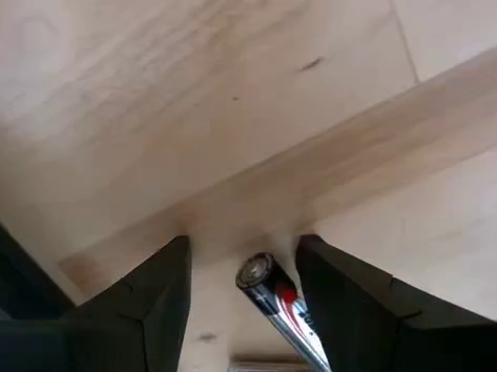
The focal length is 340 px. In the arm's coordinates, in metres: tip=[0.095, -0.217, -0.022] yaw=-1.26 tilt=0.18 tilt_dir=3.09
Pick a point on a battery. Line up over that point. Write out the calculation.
Battery: at (265, 283)
Spot straight below the gripper: (244, 252)
Offset right in the picture ≈ 0.005 m
Offset up in the picture ≈ 0.004 m
Picture right, in the arm's axes = (cos(yaw), sin(yaw)) = (cos(-1.26), sin(-1.26)) = (0.306, -0.952)
Picture up, in the arm's axes = (-sin(yaw), cos(yaw)) = (0.952, 0.306)
Move = offset right × picture right + offset up × picture up = 0.005 × (0.306, -0.952) + 0.004 × (0.952, 0.306) = (0.005, -0.004) m
Target = tip + move = (0.095, -0.217) + (0.005, -0.004) = (0.100, -0.221) m
Length of the move = √(0.005² + (-0.004)²) = 0.006 m
Already lined up (within 0.02 m)? 0.006 < 0.02, so yes
